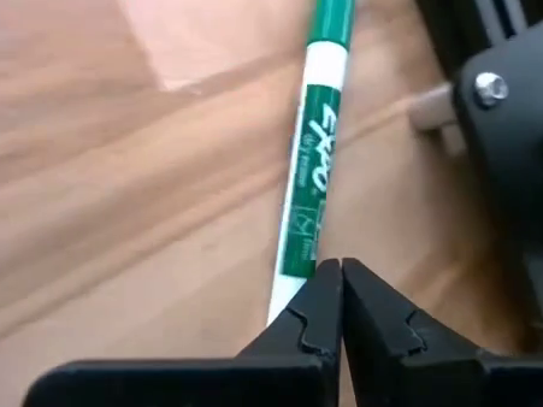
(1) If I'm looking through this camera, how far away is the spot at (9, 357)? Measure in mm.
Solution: 91 mm
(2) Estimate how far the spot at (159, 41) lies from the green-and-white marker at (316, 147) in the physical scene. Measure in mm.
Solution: 50 mm
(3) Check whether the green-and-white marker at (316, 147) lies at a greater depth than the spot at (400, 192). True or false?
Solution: false
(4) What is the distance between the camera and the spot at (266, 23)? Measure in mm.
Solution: 117 mm
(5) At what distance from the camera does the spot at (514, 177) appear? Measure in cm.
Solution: 10.7 cm
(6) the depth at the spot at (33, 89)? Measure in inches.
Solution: 3.8 in
